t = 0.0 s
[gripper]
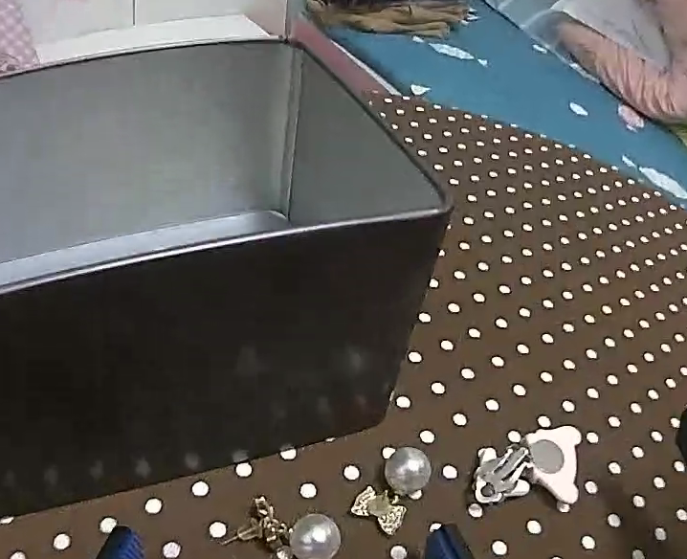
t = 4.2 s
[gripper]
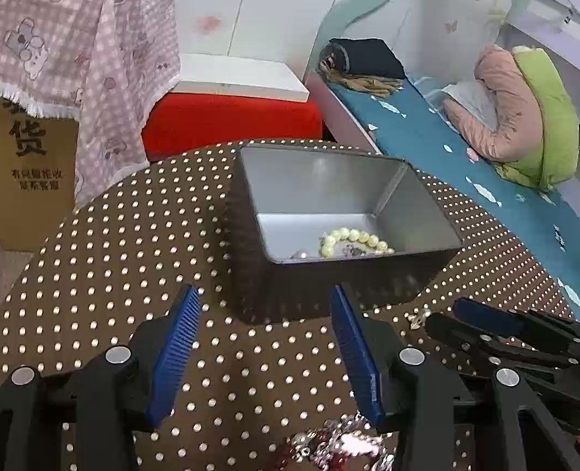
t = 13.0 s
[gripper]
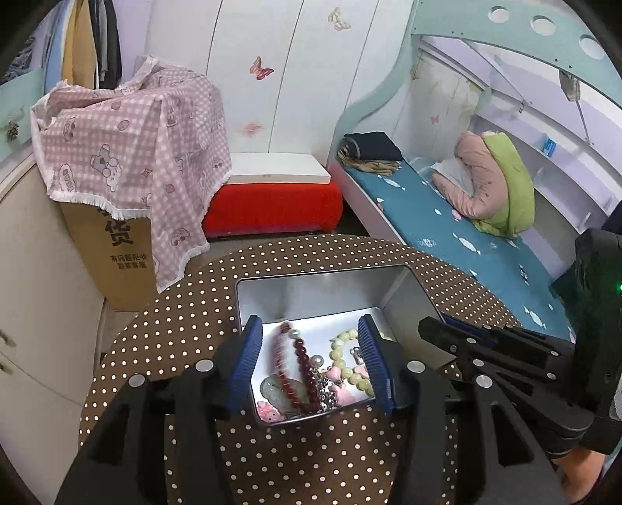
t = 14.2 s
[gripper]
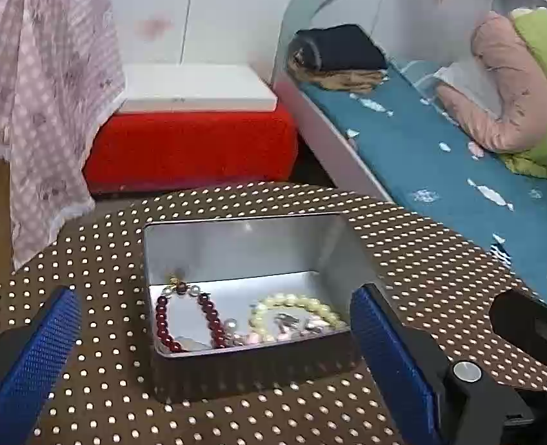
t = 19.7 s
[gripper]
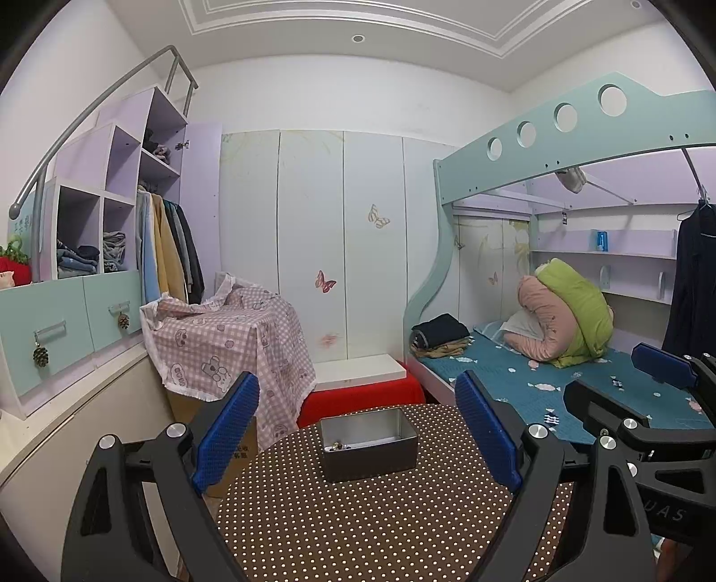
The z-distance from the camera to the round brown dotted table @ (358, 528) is 27 cm.
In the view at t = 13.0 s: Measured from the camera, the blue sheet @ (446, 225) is 105 cm away.
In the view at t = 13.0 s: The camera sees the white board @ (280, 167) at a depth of 117 cm.
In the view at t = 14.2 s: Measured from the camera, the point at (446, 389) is 8 cm away.
